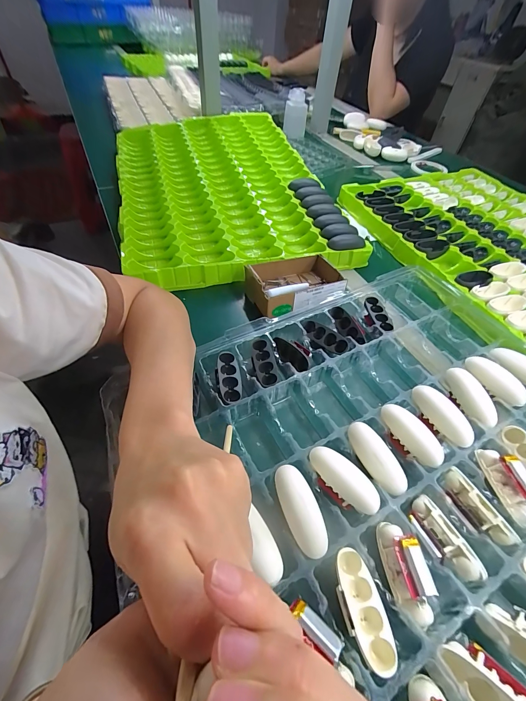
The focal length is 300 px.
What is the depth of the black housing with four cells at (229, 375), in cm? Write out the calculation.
Edge pixels: (224, 351), (232, 404)
Physical size ≈ 5.6 cm
Apparent size = √((232 - 224)² + (404 - 351)²) = 54 px
Distance = focal length · physical size / apparent size = 300 · 5.6 / 54 = 31.1 cm
